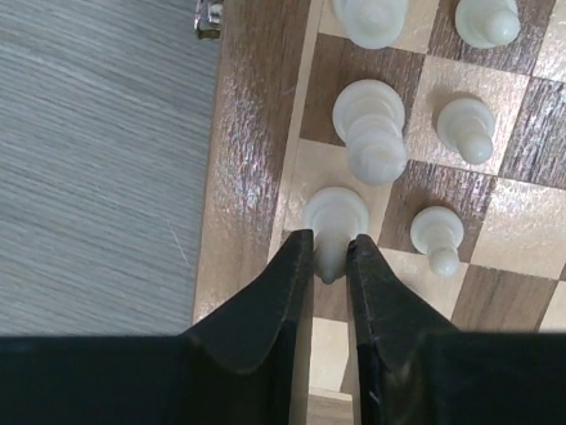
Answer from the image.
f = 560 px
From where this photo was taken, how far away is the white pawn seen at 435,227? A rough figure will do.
about 17 centimetres
